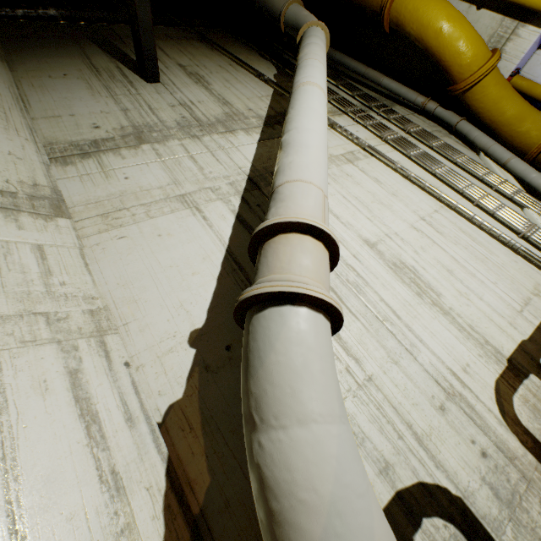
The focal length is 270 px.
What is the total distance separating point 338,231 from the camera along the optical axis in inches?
146

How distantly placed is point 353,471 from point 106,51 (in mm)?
8370

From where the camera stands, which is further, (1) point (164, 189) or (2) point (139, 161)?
(2) point (139, 161)

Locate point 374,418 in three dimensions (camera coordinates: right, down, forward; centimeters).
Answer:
(90, 128, 234)

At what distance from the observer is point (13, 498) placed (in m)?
1.37

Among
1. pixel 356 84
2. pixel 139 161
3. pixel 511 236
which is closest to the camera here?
pixel 139 161

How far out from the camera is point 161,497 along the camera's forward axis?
1.74 metres

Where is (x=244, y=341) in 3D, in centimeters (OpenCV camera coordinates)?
(-14, 38, 143)

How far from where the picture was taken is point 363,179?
4625 mm

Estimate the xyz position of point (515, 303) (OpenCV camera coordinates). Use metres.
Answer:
(3.16, 0.42, 3.49)

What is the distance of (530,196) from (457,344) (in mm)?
4114

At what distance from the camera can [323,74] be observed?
3.69 meters

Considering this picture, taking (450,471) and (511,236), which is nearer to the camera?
(450,471)

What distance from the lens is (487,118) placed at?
230 inches

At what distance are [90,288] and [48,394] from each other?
1.03 meters

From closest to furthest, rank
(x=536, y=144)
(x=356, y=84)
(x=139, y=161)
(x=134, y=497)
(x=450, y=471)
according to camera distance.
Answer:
(x=134, y=497) → (x=450, y=471) → (x=139, y=161) → (x=536, y=144) → (x=356, y=84)

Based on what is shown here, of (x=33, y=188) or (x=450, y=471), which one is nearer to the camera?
(x=450, y=471)

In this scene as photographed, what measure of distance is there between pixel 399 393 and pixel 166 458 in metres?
2.03

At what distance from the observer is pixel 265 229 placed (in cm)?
175

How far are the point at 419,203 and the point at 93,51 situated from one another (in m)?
7.30

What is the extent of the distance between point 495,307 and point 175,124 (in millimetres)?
5469

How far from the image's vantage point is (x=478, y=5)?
562 cm

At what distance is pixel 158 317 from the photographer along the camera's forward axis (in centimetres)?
254
